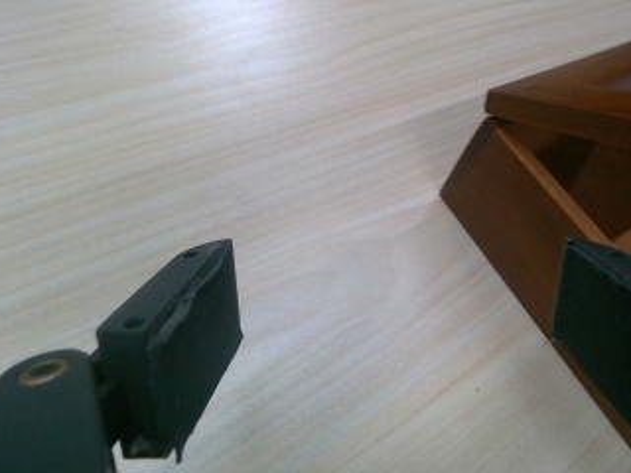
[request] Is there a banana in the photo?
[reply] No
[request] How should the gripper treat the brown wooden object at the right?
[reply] Grip it gently to avoid scratching the wood
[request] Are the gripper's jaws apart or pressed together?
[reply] Apart
[request] How far into the scene is the box wall at pixel column 517, row 225, counting from the camera?
[reply] It's roughly 16.2 cm from the lens.
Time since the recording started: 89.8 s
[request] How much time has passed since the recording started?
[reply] 89.8 s
[request] How far back from the lens is the point at pixel column 630, row 103?
[reply] Somewhere near 13.0 cm.
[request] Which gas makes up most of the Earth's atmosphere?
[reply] Nitrogen
